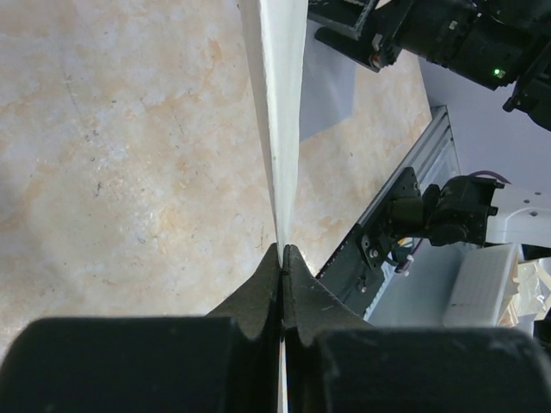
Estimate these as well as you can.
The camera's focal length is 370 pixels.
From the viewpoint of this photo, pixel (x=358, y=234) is 522mm away.
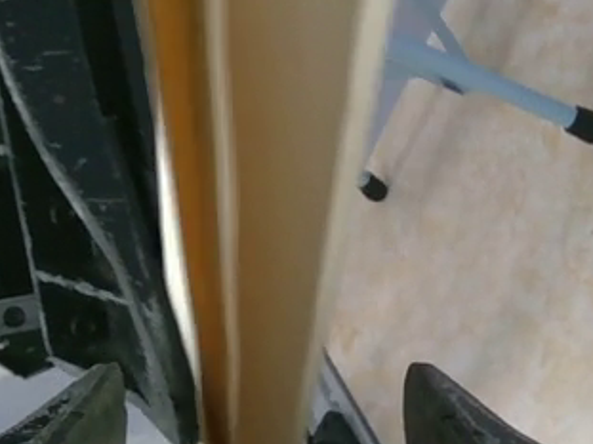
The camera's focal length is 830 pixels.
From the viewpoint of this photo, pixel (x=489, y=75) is 486mm away.
